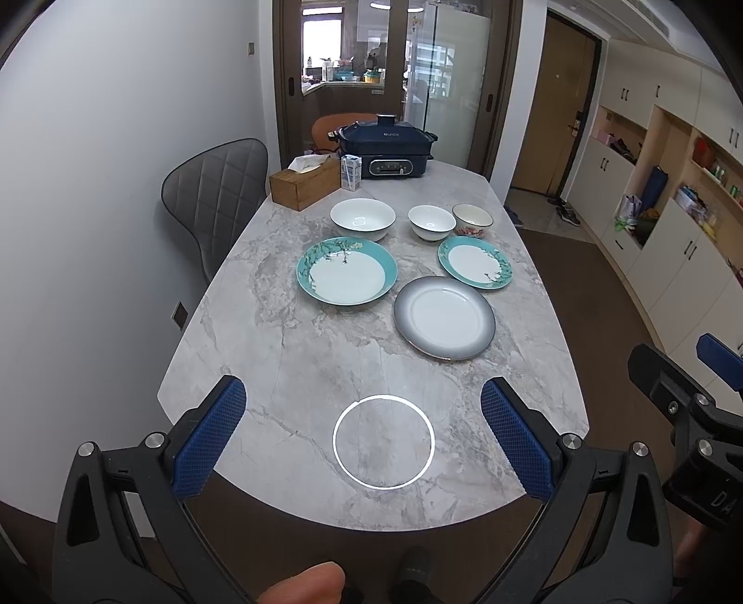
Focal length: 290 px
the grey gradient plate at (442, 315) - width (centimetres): 21.1
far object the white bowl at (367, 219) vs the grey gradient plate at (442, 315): white bowl
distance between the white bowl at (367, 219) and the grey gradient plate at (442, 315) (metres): 0.361
